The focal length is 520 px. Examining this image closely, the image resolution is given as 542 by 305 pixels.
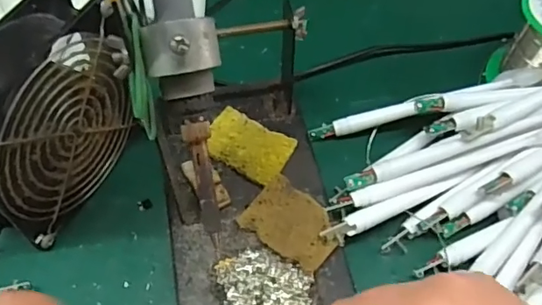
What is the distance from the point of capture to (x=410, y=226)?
1.061ft

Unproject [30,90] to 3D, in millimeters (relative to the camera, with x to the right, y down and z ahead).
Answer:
(-119, -30, 247)

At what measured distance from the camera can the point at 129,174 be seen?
1.131 feet

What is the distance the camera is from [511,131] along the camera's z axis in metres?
0.332

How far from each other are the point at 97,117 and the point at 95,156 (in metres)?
0.029

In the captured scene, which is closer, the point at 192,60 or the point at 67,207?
the point at 192,60

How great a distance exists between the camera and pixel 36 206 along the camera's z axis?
0.948 feet

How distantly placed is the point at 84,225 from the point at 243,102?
137mm

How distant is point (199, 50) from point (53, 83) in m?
0.105

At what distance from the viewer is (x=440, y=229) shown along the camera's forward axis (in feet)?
1.051

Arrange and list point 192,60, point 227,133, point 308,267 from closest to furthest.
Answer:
point 192,60
point 308,267
point 227,133

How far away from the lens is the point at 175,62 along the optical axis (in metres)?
0.199

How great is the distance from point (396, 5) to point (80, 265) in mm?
317

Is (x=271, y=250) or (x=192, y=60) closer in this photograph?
(x=192, y=60)

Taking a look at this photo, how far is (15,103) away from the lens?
0.241m

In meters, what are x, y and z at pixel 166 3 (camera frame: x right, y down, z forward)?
(-0.043, -0.060, 0.207)

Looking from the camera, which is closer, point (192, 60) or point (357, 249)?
point (192, 60)

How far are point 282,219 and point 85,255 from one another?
0.125 meters

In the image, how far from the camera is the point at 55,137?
0.917 ft

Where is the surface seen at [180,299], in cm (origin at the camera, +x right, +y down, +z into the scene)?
(-5.3, 8.4, 29.6)

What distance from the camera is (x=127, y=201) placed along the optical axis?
338 mm

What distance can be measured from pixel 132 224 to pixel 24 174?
8.3 cm

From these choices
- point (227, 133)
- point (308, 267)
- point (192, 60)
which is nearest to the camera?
point (192, 60)
